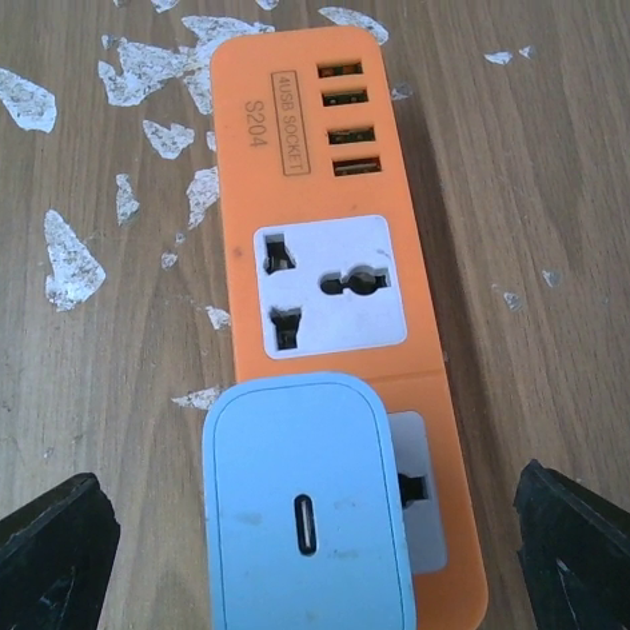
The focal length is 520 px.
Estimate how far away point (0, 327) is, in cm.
15.5
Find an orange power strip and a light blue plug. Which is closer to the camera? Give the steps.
Orange power strip: at (325, 254), depth ~ 12.9 cm
Light blue plug: at (304, 514), depth ~ 7.4 cm
Comparison: 7.4 < 12.9
Closer to the camera: light blue plug
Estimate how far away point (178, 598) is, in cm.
13.5
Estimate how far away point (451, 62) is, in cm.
18.5
